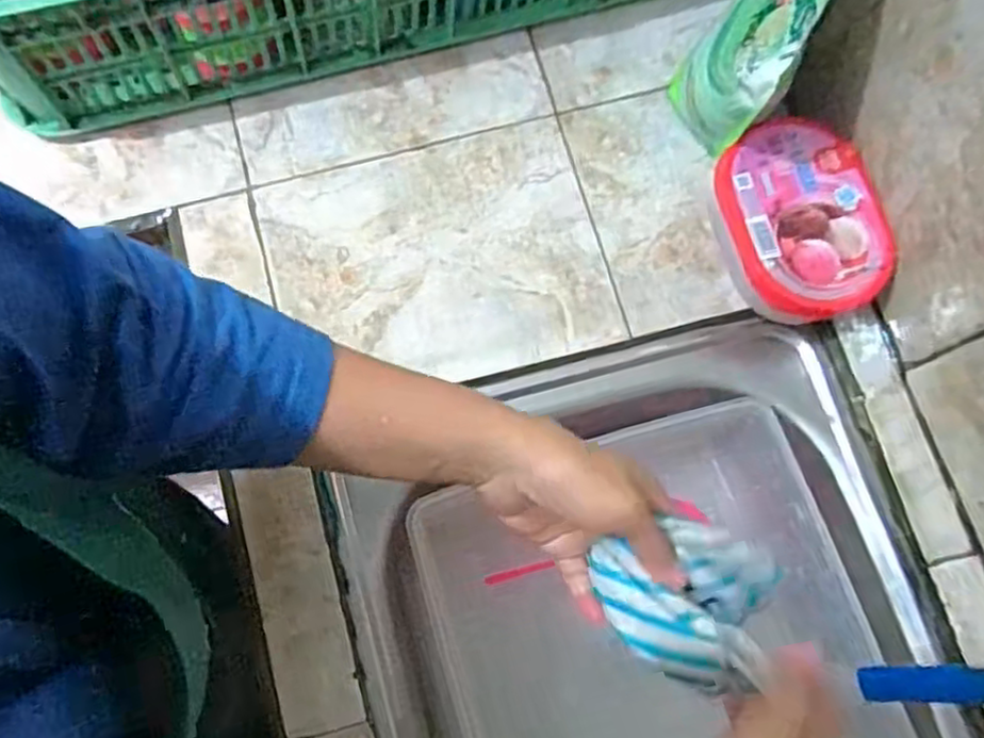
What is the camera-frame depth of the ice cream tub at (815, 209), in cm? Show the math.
Edge pixels: (761, 123), (837, 317)
Actual size across the line of sight ≈ 15.2 cm
Size in pixels = √((837 − 761)² + (317 − 123)²) = 208 px
Focal length ≈ 740 px
Distance = focal length × actual size ÷ size in pixels = 740 × 15.2 ÷ 208 = 54.1 cm
